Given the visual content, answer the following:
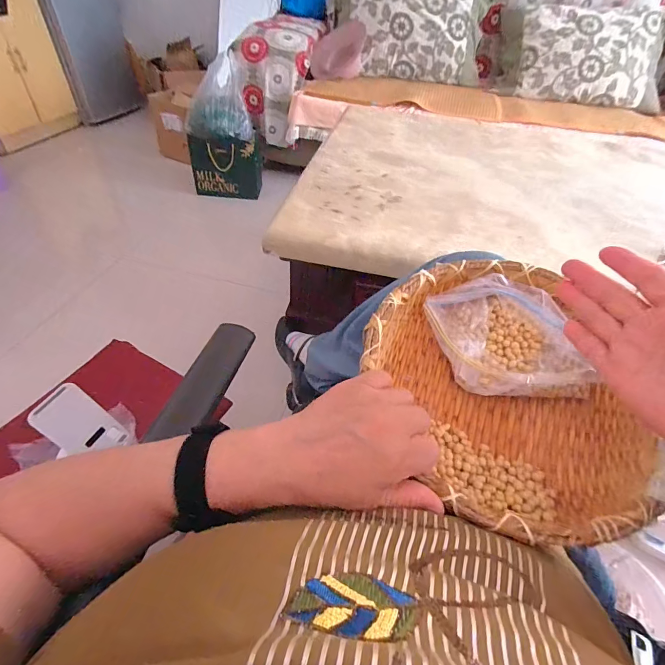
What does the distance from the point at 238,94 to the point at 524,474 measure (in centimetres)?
158.1

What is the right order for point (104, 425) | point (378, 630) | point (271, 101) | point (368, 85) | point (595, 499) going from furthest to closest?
point (368, 85)
point (271, 101)
point (104, 425)
point (595, 499)
point (378, 630)

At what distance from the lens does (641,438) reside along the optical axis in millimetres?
302

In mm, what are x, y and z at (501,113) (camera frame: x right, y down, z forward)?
(741, -959, 1609)

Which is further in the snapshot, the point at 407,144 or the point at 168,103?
the point at 168,103

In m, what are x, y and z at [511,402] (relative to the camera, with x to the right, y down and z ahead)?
(0.167, 0.066, 0.343)

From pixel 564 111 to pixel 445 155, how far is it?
1212 mm

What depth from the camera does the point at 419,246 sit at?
639mm

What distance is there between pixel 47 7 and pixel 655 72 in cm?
272.7

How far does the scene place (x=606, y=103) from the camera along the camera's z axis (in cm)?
177.8

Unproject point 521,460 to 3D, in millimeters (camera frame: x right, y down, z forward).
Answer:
(163, 111, 317)

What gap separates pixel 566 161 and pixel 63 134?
7.234ft

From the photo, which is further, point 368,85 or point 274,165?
point 274,165

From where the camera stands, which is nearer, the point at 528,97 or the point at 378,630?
the point at 378,630

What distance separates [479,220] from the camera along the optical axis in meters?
0.715

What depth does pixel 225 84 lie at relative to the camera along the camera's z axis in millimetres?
1379

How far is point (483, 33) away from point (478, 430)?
88.71 inches

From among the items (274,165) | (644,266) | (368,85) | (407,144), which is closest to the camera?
(644,266)

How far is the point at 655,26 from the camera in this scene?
5.564 feet

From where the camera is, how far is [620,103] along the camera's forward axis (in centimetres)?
178.4

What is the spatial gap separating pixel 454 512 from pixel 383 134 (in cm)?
104.7

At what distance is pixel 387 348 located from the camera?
35.6 cm

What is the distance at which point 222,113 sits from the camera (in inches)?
54.97
